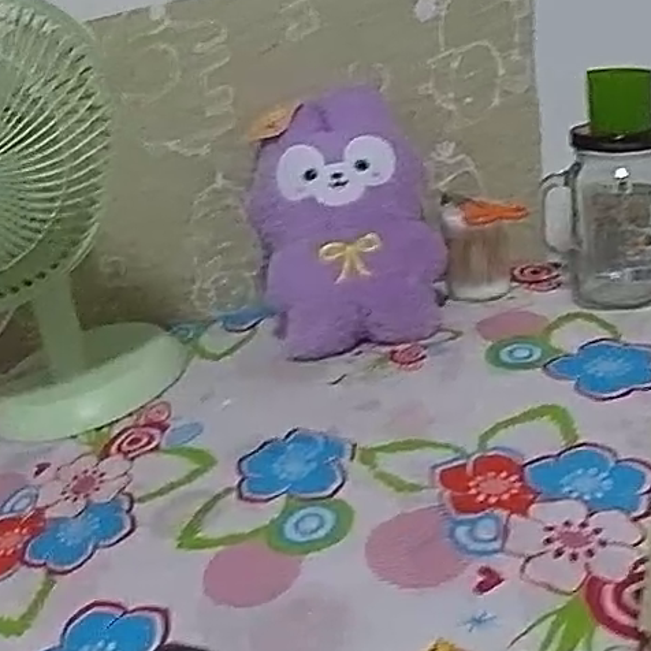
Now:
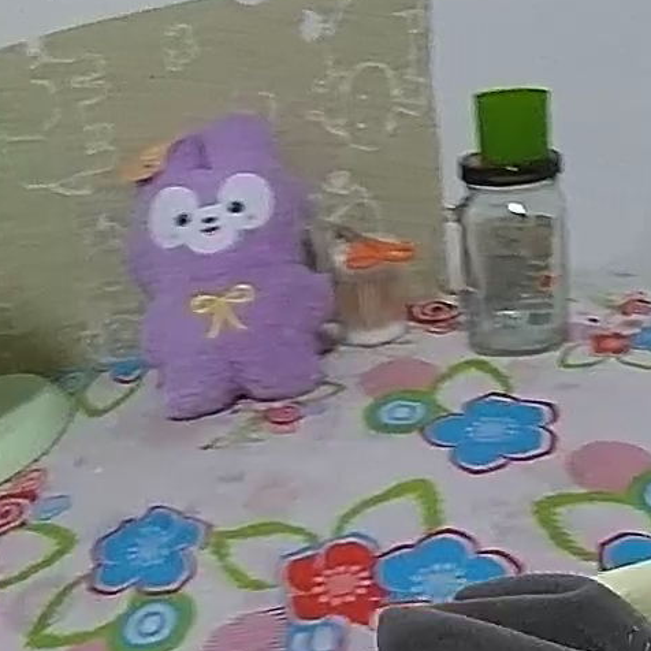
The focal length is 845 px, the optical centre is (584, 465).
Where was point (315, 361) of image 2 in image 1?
[433, 310]
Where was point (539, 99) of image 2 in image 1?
[644, 77]
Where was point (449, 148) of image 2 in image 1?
[552, 122]
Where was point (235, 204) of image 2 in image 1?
[361, 162]
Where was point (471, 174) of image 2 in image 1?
[581, 142]
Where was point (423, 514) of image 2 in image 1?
[559, 432]
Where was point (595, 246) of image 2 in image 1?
out of view
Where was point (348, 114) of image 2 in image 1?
[456, 89]
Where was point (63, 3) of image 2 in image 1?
out of view
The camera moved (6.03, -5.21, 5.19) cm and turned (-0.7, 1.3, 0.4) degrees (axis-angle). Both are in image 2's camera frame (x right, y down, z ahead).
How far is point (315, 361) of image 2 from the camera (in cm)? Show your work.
Same point in image 1: (433, 310)
Lens distortion: too large to triangulate
Depth ≈ 56.6 cm
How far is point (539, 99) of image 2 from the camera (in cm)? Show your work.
Same point in image 1: (644, 77)
Lens distortion: too large to triangulate
Depth ≈ 52.3 cm
